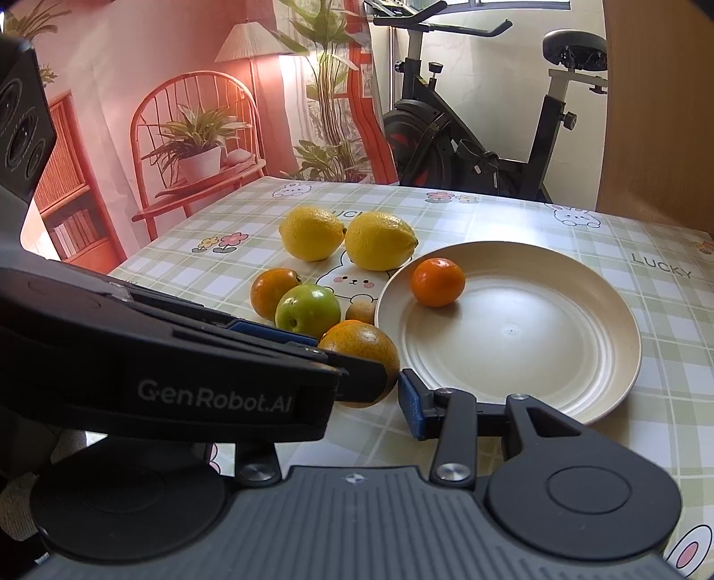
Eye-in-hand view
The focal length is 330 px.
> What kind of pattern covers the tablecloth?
It has a checked pattern with cartoon rabbits and flowers.
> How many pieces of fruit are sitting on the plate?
There is one piece of fruit on the plate.
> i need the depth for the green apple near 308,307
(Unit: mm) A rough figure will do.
218
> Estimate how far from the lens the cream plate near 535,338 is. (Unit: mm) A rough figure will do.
208
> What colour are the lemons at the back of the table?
The lemons are yellow.
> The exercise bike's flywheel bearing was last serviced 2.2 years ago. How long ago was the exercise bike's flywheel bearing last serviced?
2.2 years ago
